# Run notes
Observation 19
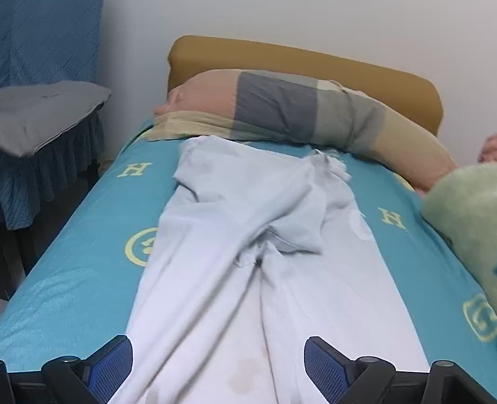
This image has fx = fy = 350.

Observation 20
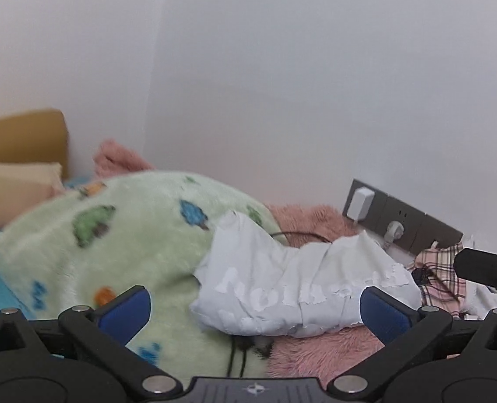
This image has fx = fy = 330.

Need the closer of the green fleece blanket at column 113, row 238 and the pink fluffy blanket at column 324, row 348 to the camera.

The pink fluffy blanket is closer.

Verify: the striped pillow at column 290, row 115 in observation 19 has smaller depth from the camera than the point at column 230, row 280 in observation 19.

no

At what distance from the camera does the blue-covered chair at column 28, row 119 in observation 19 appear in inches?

About 25.4 in from the camera.

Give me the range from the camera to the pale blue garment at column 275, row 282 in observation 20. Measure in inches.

Estimated at 15.6 in.

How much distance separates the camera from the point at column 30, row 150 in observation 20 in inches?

Maybe 37.2 in.

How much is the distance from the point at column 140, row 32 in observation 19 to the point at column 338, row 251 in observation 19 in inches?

roughly 39.7 in

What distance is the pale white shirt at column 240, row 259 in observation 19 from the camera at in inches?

12.8 in from the camera.

